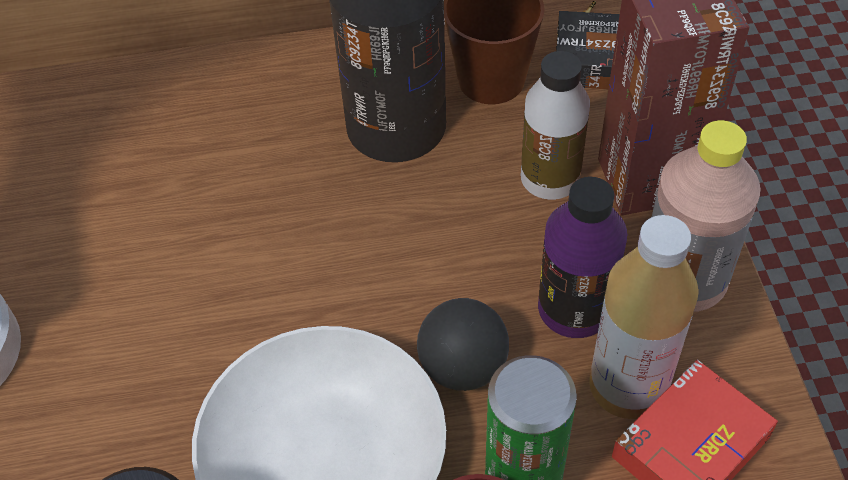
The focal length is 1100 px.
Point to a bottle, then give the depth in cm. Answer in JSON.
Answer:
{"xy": [555, 127], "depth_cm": 84.4}

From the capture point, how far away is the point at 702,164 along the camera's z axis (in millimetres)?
746

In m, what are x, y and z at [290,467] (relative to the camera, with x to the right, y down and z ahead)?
(-0.094, 0.160, 0.777)

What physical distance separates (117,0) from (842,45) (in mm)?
1243

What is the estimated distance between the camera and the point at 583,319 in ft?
2.67

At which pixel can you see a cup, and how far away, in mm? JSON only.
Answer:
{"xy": [492, 60], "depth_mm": 923}

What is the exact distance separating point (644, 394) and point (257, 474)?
0.28 metres

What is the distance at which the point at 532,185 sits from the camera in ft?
2.99

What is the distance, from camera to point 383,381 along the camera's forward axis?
79.9 cm

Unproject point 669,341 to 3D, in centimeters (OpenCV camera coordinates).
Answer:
(15.8, 6.5, 71.1)

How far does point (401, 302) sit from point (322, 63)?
10.76 inches

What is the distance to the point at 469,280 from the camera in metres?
0.87

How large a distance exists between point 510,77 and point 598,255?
9.84 inches

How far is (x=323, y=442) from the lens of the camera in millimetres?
788

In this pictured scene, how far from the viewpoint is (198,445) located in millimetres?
750

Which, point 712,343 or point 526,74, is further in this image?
point 526,74

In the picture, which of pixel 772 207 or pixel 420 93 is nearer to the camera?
pixel 420 93

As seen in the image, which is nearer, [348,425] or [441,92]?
[348,425]

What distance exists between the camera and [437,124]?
0.94 m
